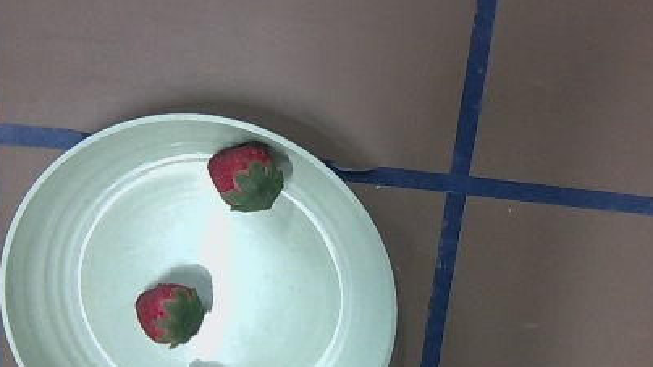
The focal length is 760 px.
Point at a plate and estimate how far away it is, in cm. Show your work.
Location: (125, 215)
Edge pixels: (2, 266), (394, 324)
Apparent size = √((394 - 2)² + (324 - 266)²) = 396 px
Physical size ≈ 19.4 cm
Depth = focal length · physical size / apparent size = 760 · 19.4 / 396 = 37.2 cm
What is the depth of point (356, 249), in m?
0.38
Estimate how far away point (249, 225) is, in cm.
38.3
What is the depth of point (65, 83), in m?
0.37
